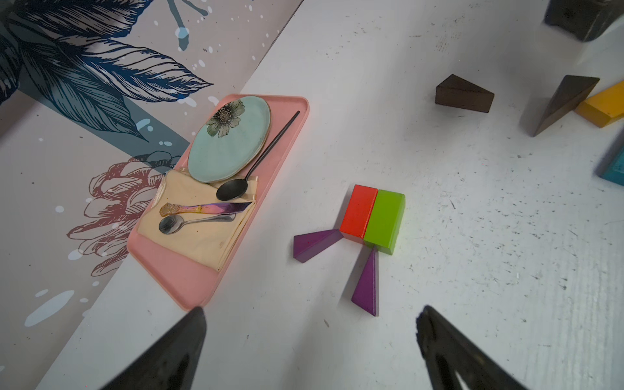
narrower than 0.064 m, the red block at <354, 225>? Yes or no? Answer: yes
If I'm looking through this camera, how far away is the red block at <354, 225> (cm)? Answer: about 25 cm
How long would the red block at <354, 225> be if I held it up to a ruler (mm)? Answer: about 62 mm
